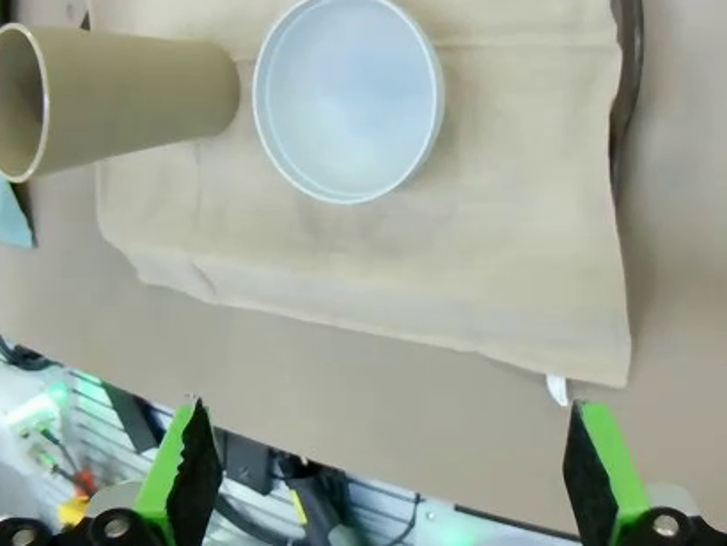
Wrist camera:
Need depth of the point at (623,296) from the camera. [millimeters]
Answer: 317 mm
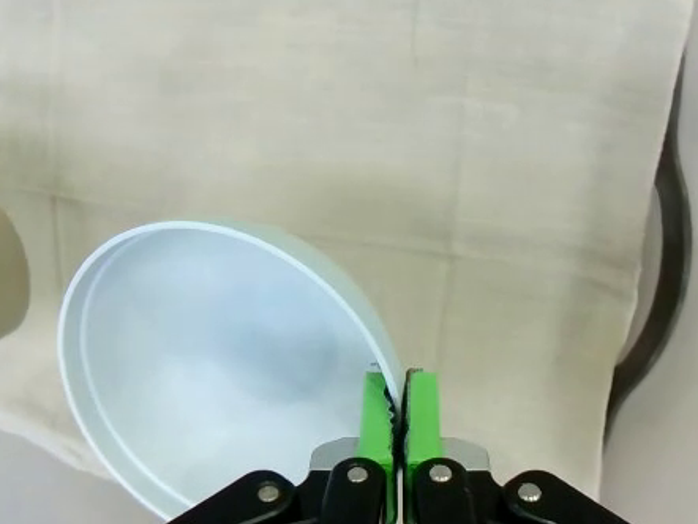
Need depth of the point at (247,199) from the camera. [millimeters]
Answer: 265 mm
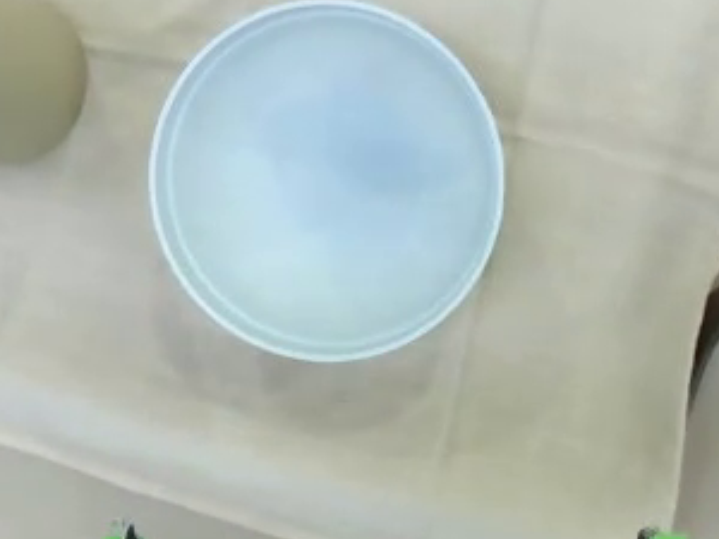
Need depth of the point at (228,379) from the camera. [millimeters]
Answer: 337 mm
